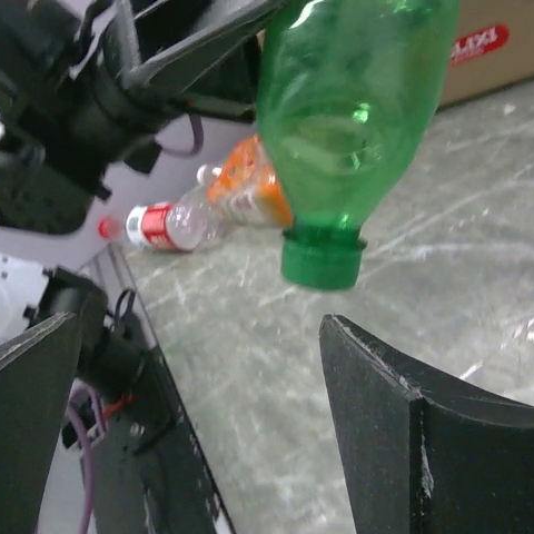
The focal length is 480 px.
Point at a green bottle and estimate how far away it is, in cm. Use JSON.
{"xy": [356, 52], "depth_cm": 14.2}
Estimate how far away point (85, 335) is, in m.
0.45
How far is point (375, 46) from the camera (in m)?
0.14
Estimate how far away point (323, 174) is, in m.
0.16
